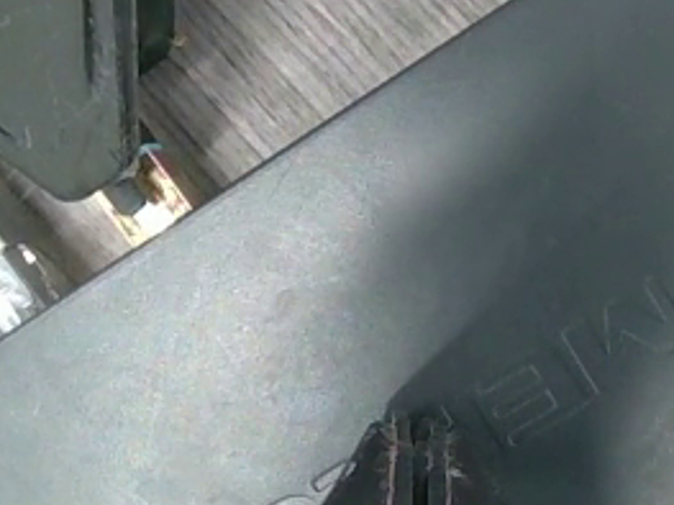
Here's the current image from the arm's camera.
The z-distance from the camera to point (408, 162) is 14.6 cm.
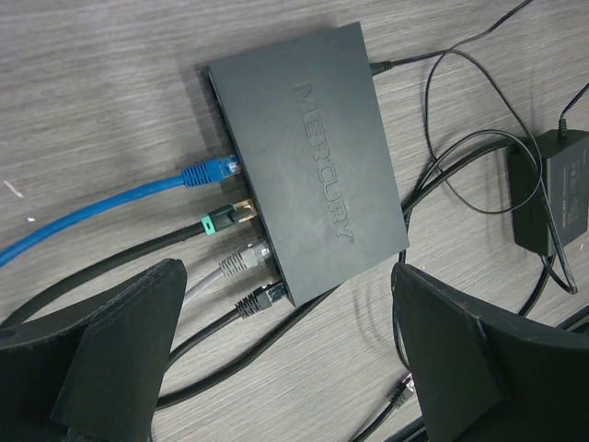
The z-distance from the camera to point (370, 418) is 34.8 cm.
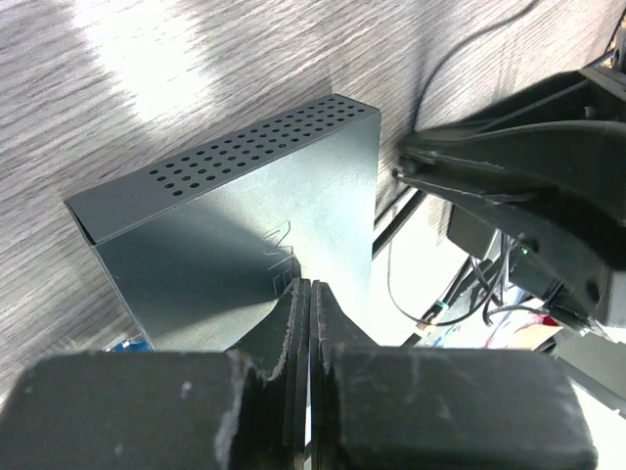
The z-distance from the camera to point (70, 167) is 9.7 cm.
